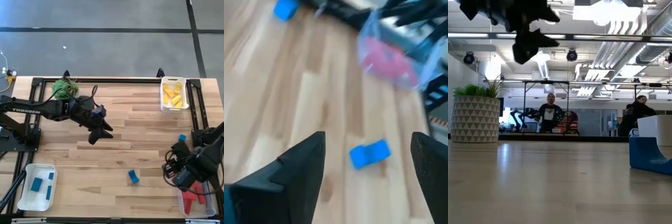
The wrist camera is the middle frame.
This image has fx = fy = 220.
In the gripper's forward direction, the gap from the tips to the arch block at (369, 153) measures 0.212 meters.
